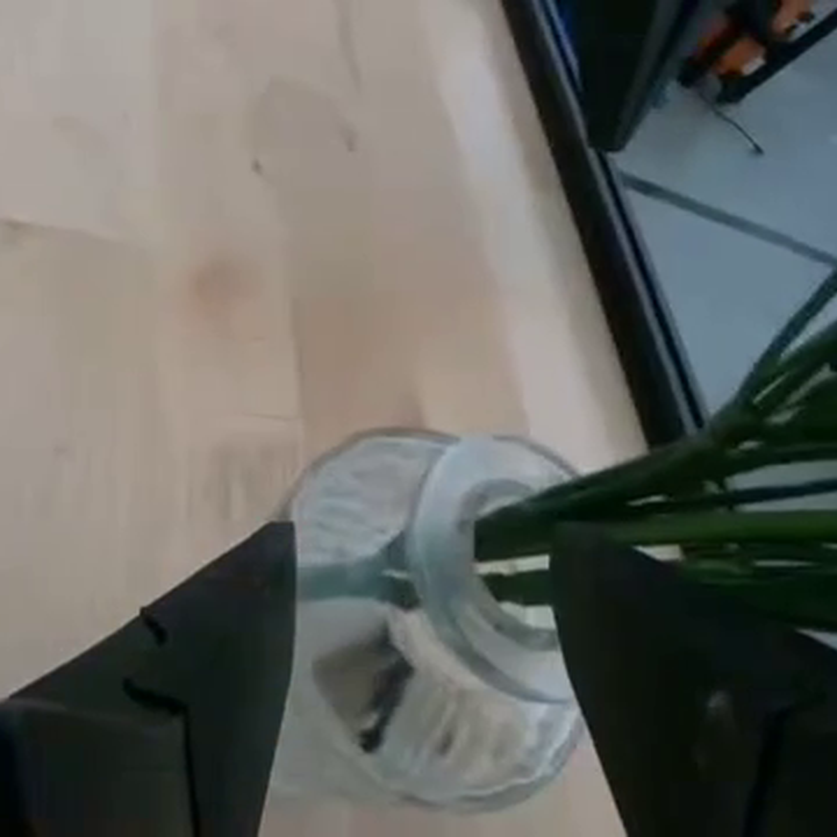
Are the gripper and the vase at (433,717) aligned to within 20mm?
No.
